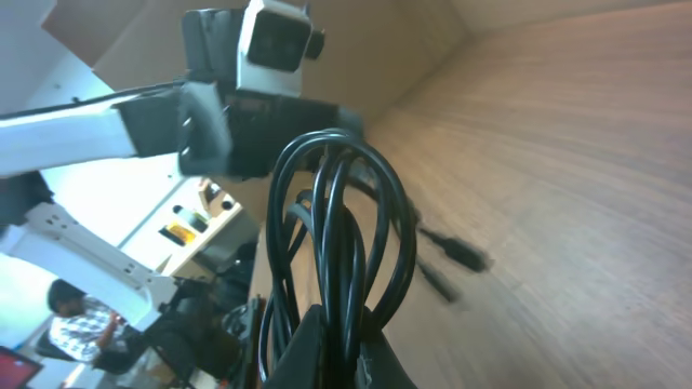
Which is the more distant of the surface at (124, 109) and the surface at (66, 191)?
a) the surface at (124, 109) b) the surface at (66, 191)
b
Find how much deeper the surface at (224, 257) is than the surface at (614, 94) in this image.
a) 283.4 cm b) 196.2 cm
b
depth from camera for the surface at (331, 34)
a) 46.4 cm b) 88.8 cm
b
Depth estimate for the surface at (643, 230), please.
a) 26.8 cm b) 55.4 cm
a
